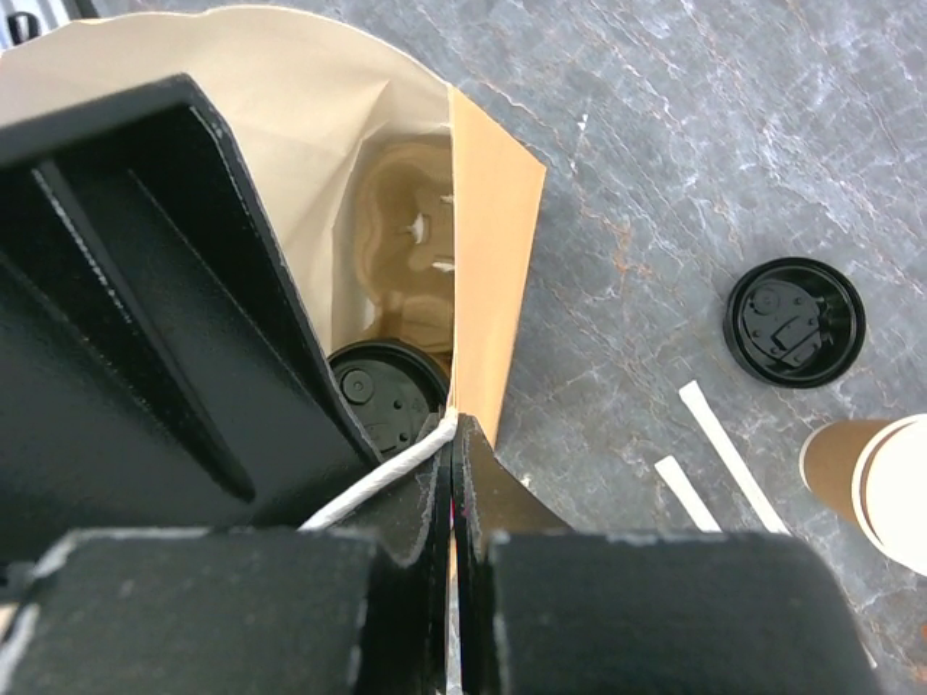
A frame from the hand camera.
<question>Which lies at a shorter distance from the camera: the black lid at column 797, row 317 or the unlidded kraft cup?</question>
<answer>unlidded kraft cup</answer>
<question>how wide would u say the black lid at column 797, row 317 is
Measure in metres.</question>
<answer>0.092</answer>
